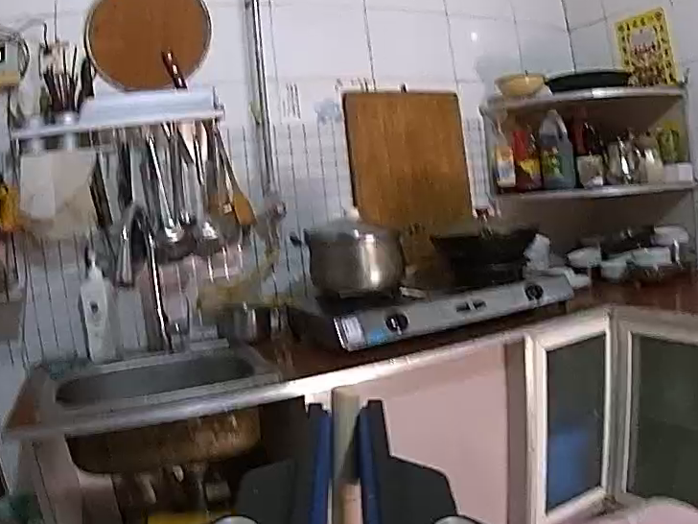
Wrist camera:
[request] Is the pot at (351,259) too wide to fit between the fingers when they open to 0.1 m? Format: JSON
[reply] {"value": true}
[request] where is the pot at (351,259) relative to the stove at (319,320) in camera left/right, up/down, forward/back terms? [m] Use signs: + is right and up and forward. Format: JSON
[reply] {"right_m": 0.075, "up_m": 0.142, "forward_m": 0.037}
